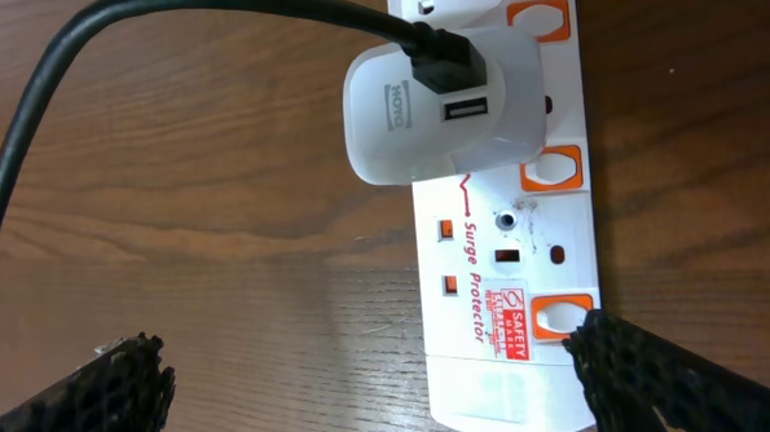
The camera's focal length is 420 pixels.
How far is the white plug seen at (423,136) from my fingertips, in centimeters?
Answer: 7.5cm
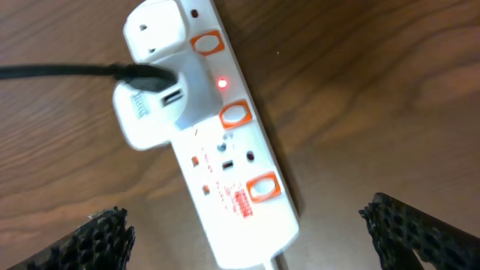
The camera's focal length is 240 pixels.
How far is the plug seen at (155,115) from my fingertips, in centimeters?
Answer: 8.5cm
